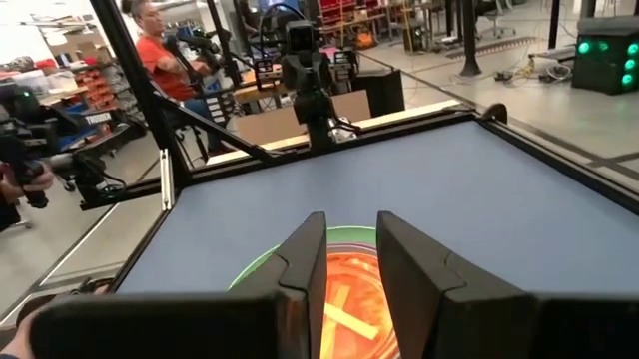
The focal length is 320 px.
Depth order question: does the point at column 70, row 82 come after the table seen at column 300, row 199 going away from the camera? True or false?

true

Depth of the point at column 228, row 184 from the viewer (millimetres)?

787 millimetres or so.

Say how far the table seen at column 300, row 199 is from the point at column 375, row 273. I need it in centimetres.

About 28 centimetres.

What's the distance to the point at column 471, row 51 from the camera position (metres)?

Roughly 3.82 metres from the viewpoint.

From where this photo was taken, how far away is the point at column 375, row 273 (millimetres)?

About 387 millimetres from the camera.

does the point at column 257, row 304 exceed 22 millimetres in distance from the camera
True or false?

true

